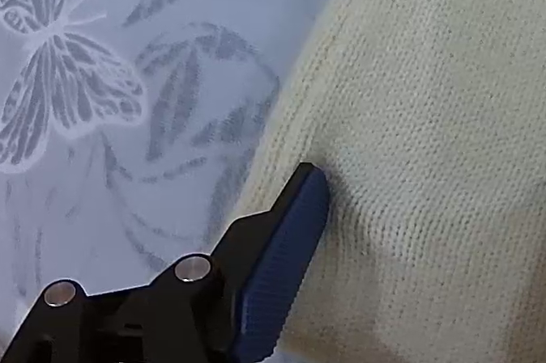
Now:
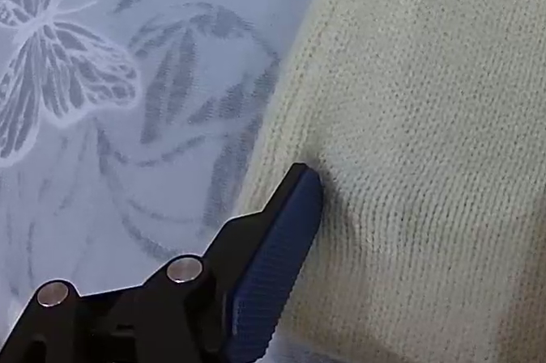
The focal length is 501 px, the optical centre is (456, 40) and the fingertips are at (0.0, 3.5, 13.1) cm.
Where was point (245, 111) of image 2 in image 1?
[245, 136]
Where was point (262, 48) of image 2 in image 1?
[264, 72]
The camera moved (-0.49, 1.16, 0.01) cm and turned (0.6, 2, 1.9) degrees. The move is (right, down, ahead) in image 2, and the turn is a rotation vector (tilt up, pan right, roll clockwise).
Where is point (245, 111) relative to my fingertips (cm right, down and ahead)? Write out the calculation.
Same point in image 1: (245, 136)
Lens distortion: too large to triangulate
Estimated depth ≈ 14.0 cm
Right of the camera ≈ -6.3 cm
Down from the camera ≈ 2.2 cm
Offset = (right, down, depth) - fingertips = (-6.3, 2.2, 14.0) - (0.0, 3.5, 13.1) = (-6.3, -1.3, 0.9) cm
Between the fingers? no
